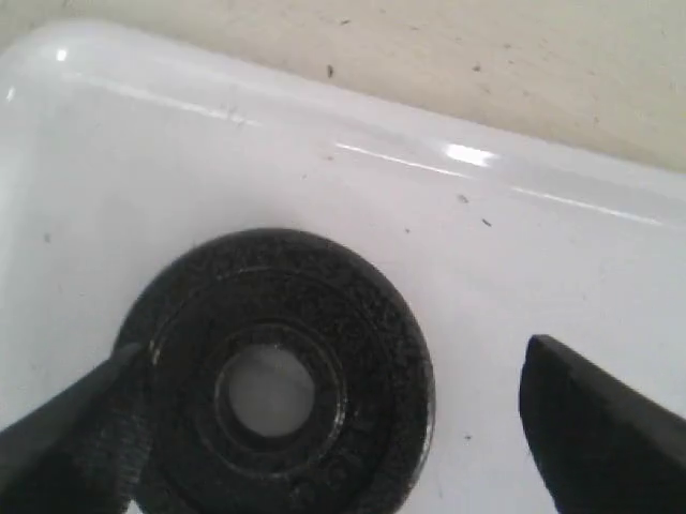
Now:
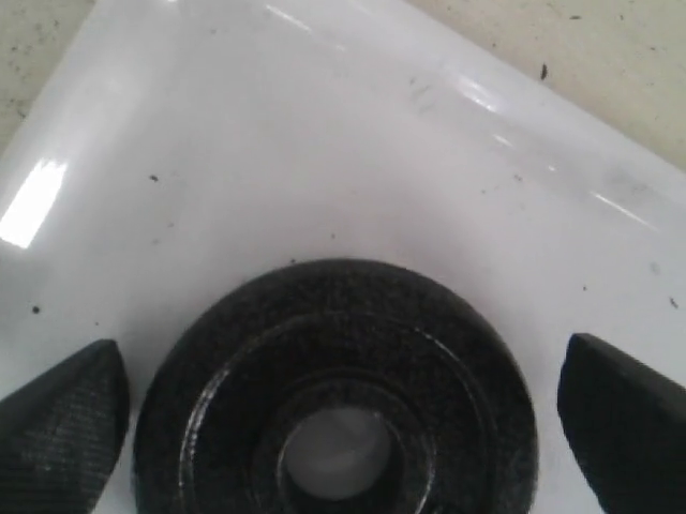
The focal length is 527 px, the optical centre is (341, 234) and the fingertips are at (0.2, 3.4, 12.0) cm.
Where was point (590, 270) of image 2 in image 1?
[410, 216]
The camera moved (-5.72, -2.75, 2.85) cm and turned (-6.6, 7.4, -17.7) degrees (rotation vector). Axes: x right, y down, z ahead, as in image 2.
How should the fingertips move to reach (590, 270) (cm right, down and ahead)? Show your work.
Match in image 1: (410, 216)
Lens distortion: small
Without the rotation = (410, 216) rotated by (6.6, -7.4, 17.7) degrees = (354, 168)
Shift in x = 354 - 590 = -236 px
Pixels from centre = 354 - 341 = 13 px
Depth = (focal length * move right - pixels from centre * move ahead) / shift = (527 * (-5.72) - 13 * 2.85) / (-236) = (-3014.44 - 37.05) / (-236) = -3051.49 / (-236) = 12.9 cm
Right of the camera = (x - centre x) * depth / focal length = (590 - 341) * 12.9 / 527 = 6.1 cm
Down from the camera = (y - centre y) * depth / focal length = (270 - 234) * 12.9 / 527 = 0.9 cm
From the fingertips = (right, down, depth) - fingertips = (6.1, 0.9, 12.9) - (0.2, 3.4, 12.0) = (5.9, -2.5, 0.9) cm
Between the fingers? no
